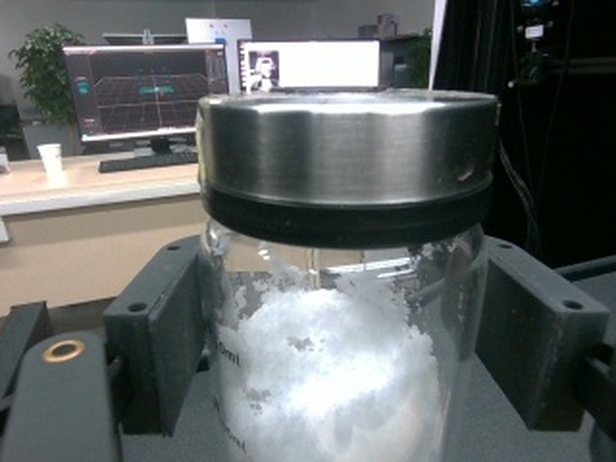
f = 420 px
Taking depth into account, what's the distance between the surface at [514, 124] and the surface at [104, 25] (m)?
roughly 4.331 metres
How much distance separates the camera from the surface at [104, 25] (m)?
roughly 4.148 metres
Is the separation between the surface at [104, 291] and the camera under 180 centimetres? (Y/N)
Y
